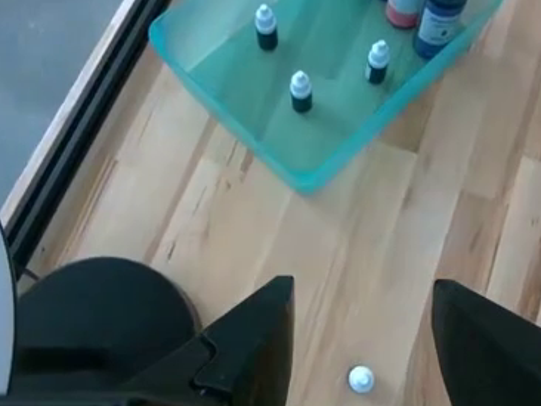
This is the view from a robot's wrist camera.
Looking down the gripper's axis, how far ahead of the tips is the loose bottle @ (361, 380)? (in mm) around 182 millimeters
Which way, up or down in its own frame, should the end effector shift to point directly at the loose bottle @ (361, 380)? down
